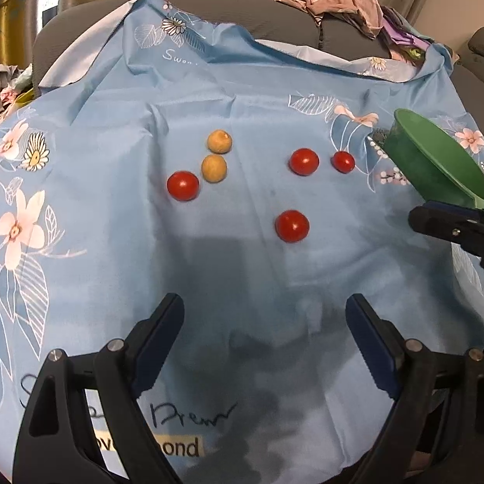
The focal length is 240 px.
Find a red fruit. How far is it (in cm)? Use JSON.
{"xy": [291, 225], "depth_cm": 19.1}
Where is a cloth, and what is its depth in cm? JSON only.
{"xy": [263, 392], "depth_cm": 12.0}
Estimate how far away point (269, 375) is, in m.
0.13
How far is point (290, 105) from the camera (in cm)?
30.9
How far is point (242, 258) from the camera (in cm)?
18.5
